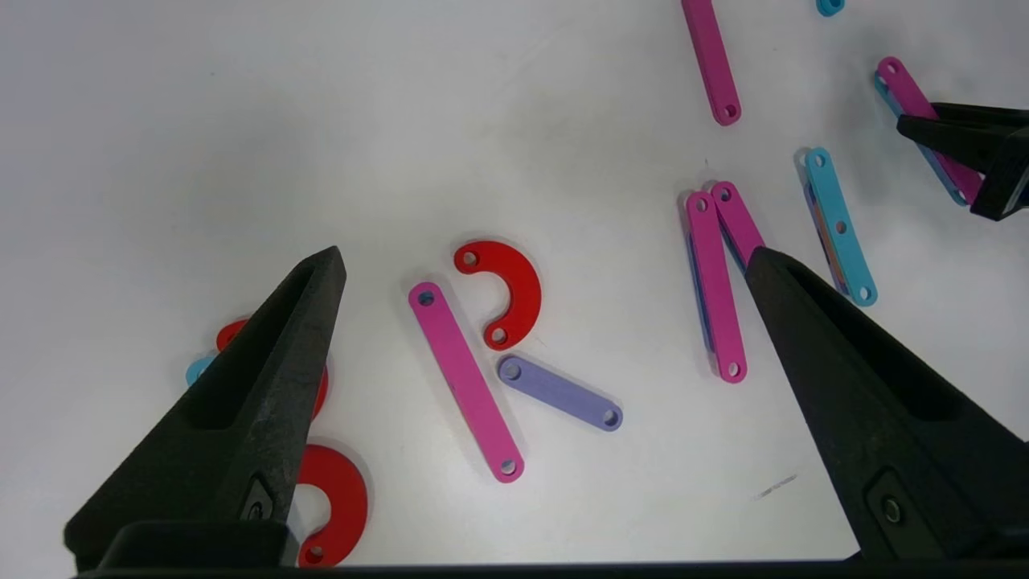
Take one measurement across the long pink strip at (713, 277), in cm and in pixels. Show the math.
Real size ≈ 13.1 cm
Edges: (697, 191), (734, 382)
Size in the image = √((734 - 697)² + (382 - 191)²) = 195 px
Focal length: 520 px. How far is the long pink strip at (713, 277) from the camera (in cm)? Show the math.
Depth = focal length × real size / size in the image = 520 × 13.1 / 195 = 34.9 cm
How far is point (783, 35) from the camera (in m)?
0.38
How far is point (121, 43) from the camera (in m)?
0.29
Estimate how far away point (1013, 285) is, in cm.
41.3
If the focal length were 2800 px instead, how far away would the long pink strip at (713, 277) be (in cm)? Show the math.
Depth = focal length × real size / size in the image = 2800 × 13.1 / 195 = 188.1 cm
